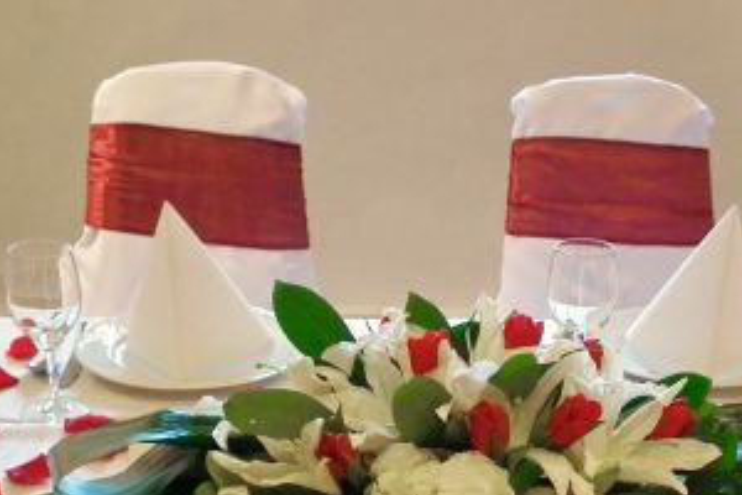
<question>distance from camera to the folded white napkin @ (191,315)?</question>
<answer>Approximately 3.00 m.</answer>
<question>what depth is the wine glass @ (45,315) at</question>
<answer>Approximately 2.88 m.</answer>
<question>So is the spot at (162,313) further from the camera than 4 m, would you say?</question>
<answer>No.</answer>
<question>In terms of depth, which comes first from the camera: the spot at (565,392) or the spot at (48,1)?</question>
<answer>The spot at (565,392).</answer>
